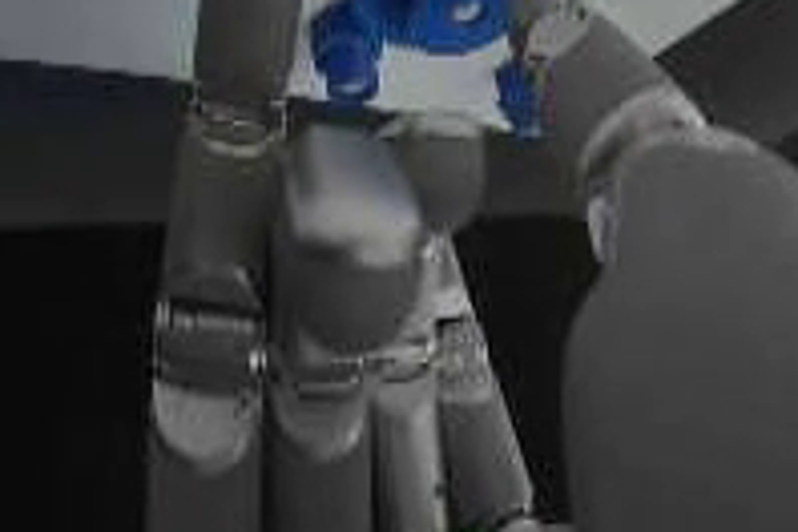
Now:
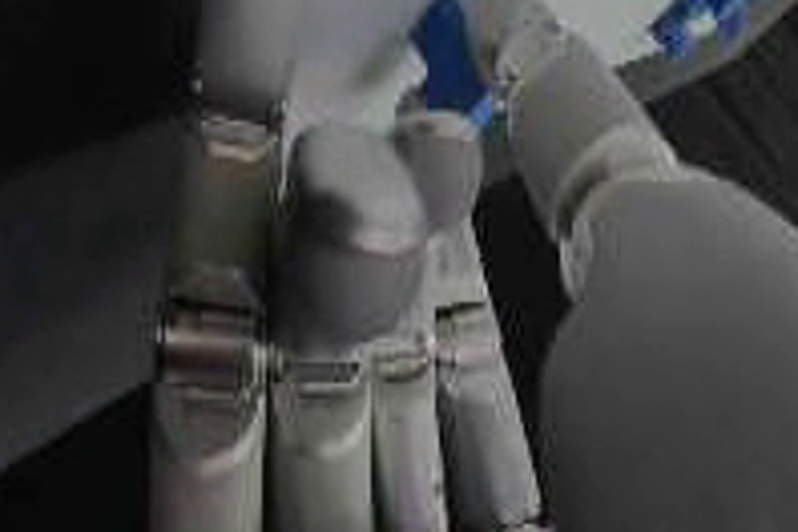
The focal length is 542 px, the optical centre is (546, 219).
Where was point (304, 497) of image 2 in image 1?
moved
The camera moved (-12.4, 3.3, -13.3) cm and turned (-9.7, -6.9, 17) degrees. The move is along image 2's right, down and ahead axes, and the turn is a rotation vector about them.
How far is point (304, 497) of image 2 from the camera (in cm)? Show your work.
Same point in image 1: it moved, so can't triangulate
Depth ≈ 8.1 cm
